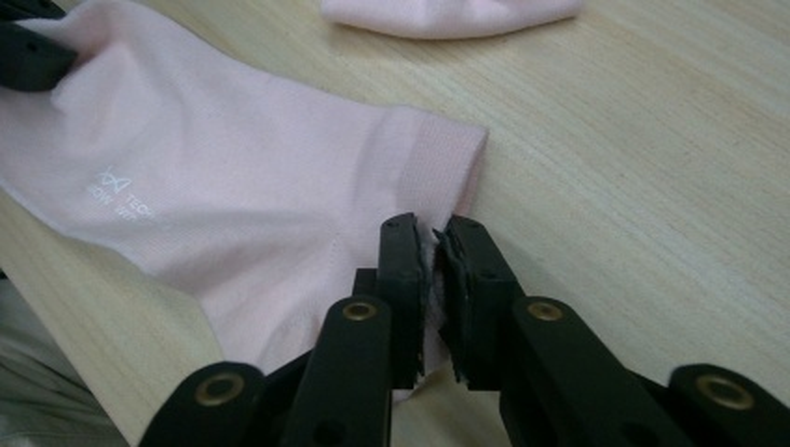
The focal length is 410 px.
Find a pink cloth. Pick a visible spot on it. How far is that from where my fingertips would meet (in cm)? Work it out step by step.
Where the fingertips would meet: pixel (426, 246), depth ~ 11.2 cm
Pink cloth: pixel (418, 19), depth ~ 12.3 cm
Forward = object depth - fingertip depth = 12.3 - 11.2 = 1.1 cm
Right of the fingertips ~ -0.2 cm
Down from the fingertips ~ -6.9 cm
Distance = sqrt(forward**2 + right**2 + down**2) = sqrt(1.1**2 + (-0.2)**2 + (-6.9)**2) = 7.0 cm
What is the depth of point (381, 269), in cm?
7.7
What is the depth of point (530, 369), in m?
0.060
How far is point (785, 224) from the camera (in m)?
0.105
